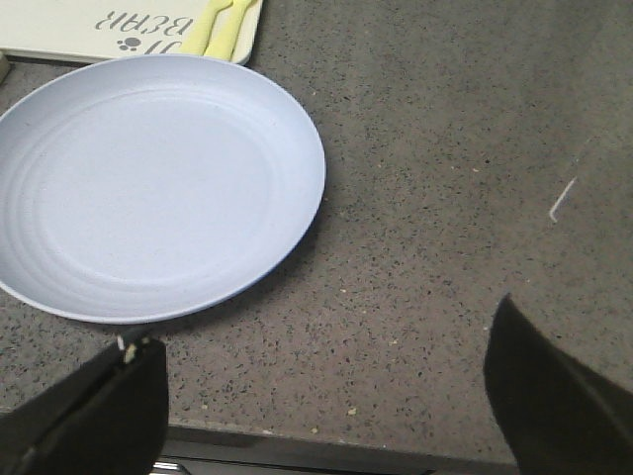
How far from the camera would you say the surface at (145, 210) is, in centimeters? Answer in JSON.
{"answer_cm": 33.3}
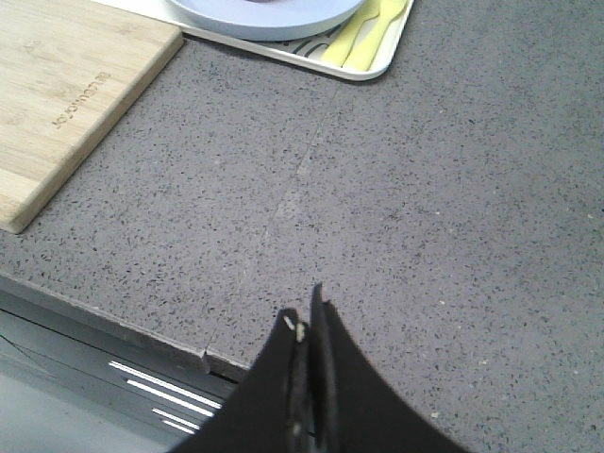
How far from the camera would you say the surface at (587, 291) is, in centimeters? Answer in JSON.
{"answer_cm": 32.7}
